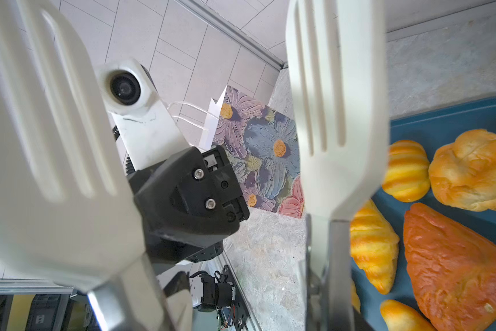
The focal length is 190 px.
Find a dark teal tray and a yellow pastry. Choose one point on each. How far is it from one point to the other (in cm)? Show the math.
Dark teal tray: at (460, 120), depth ≈ 27.8 cm
Yellow pastry: at (373, 238), depth ≈ 29.1 cm
Difference in the image plane ≈ 19.9 cm
Depth difference = 29.1 − 27.8 = 1.3 cm
Straight-line distance = √(difference in the image plane² + depth difference²) = √(19.9² + 1.3²) = 19.9 cm
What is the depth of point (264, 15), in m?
0.565
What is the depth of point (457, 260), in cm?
21.7
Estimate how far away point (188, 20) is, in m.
0.647
